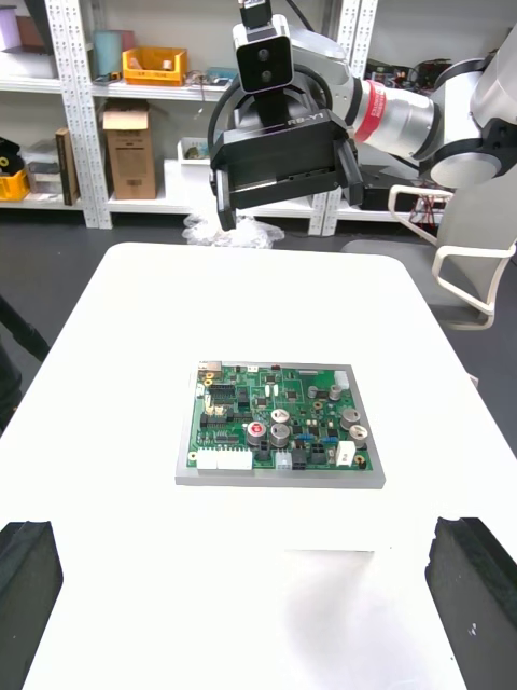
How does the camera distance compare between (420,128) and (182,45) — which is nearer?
(420,128)

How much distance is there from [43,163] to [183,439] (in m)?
2.63

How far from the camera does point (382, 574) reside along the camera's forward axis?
468mm

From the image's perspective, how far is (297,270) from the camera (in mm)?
1015

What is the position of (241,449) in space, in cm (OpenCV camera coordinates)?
(-1.3, 10.4, 41.5)

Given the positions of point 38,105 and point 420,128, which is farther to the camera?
point 38,105

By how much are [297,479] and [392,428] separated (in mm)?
299

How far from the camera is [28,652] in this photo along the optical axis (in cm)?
8.3

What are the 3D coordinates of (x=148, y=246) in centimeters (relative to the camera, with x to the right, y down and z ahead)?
(-26.9, -24.5, 106.5)

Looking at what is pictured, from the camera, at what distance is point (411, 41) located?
8.252ft

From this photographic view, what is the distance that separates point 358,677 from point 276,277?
2.462ft

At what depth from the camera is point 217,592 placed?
443 mm

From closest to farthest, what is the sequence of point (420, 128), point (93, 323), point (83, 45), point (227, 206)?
1. point (227, 206)
2. point (420, 128)
3. point (93, 323)
4. point (83, 45)

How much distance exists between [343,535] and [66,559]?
315mm

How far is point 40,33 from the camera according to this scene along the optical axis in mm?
2059

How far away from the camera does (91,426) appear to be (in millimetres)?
607

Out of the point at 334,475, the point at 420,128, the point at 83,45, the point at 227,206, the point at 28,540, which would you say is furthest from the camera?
the point at 83,45

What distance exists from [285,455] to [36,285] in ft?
6.47

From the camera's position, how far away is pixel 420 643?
1.367ft

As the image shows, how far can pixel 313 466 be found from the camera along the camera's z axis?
1.327ft

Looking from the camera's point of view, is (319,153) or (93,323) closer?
(319,153)

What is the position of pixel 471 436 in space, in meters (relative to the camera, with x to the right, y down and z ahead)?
(0.328, 0.141, 0.637)

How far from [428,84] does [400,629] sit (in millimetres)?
2993
